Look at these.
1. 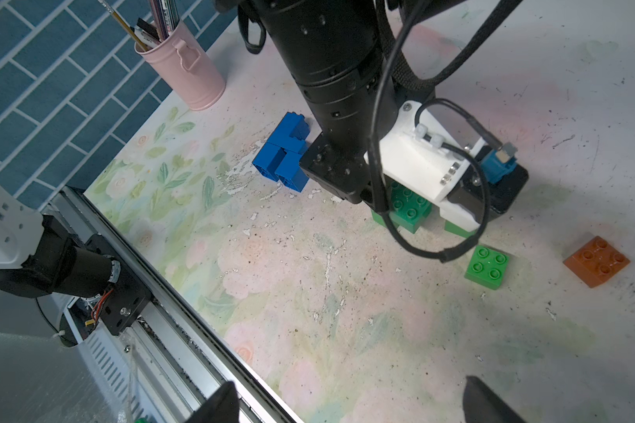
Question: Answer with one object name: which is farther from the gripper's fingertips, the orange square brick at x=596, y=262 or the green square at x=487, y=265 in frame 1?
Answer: the orange square brick

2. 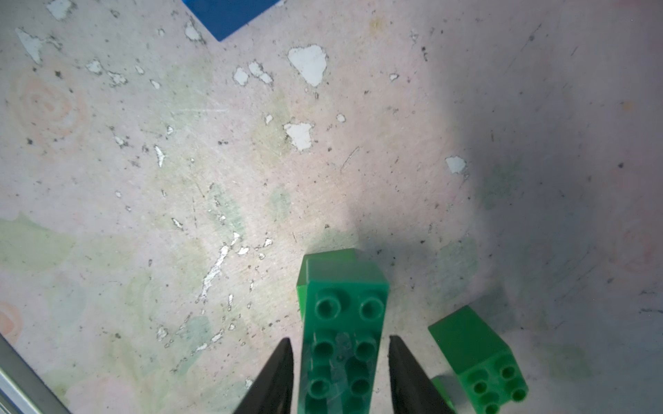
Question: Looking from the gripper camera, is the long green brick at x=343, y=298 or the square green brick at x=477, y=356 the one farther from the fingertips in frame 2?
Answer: the square green brick

